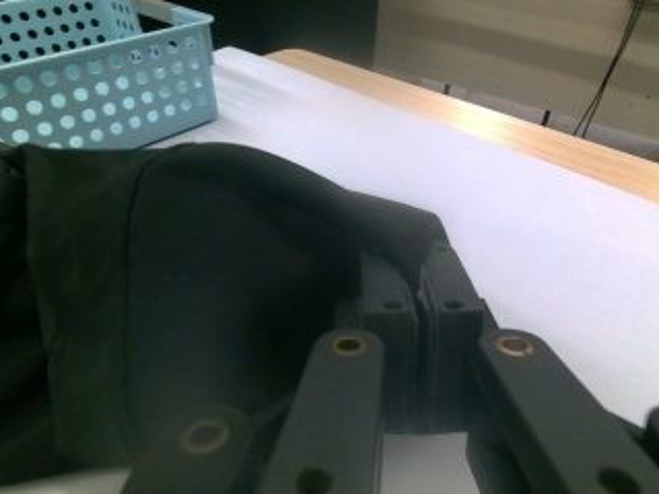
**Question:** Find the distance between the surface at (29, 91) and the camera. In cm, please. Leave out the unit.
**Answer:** 30.2

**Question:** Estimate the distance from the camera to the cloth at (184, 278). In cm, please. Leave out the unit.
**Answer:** 12.0

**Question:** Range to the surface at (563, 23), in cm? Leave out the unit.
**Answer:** 119.1

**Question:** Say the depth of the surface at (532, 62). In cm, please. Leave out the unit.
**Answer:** 130.1

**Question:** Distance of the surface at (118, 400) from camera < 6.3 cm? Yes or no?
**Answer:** No.

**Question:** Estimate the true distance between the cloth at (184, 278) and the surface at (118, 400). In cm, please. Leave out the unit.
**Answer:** 4.2

